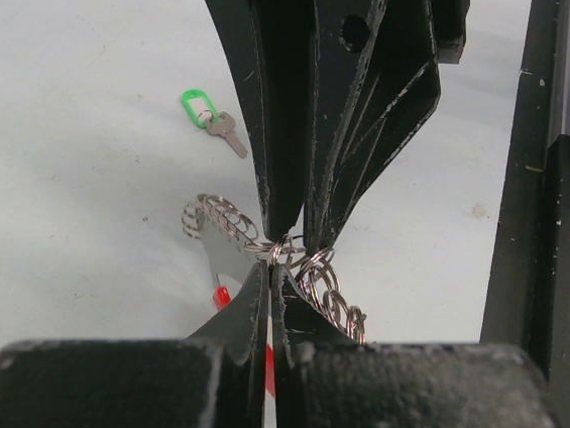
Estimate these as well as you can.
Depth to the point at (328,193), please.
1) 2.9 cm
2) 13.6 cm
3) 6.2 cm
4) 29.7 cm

2

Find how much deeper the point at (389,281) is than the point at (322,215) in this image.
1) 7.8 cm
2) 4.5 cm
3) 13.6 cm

3

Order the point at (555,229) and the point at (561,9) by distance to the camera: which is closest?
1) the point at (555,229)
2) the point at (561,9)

1

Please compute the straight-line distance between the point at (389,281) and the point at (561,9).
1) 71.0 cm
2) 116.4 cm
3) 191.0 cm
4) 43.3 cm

4

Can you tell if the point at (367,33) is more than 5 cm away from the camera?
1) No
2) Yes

2

